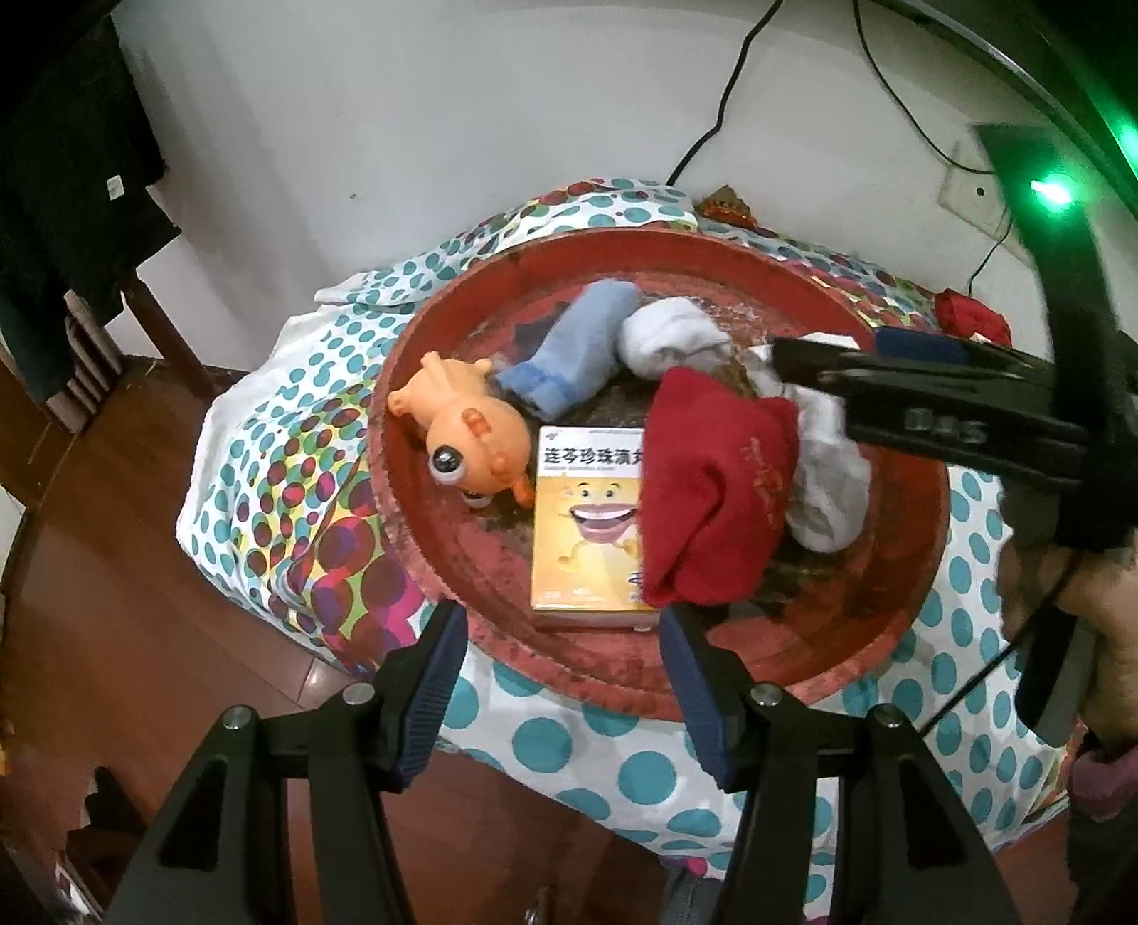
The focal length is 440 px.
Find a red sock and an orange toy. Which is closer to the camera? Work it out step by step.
Red sock: pixel (720, 454), depth ≈ 12.9 cm
Orange toy: pixel (476, 438), depth ≈ 17.0 cm
Compare the depths: 12.9 < 17.0
Closer to the camera: red sock
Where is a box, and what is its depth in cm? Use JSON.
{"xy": [587, 538], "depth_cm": 17.0}
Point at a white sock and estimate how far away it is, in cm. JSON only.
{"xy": [669, 332], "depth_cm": 20.7}
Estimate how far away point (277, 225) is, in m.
0.539
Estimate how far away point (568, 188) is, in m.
0.354
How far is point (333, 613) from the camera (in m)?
0.184
